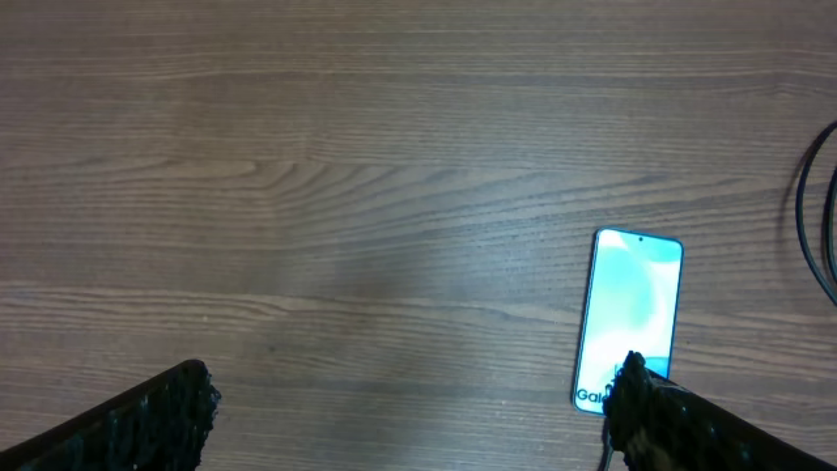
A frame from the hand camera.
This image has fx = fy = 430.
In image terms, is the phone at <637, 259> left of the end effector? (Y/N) N
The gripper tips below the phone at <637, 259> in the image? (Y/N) Y
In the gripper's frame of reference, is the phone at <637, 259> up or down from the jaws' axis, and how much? down: 107 millimeters
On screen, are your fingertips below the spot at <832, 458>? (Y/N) N
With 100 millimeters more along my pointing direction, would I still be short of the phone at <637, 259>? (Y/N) Y
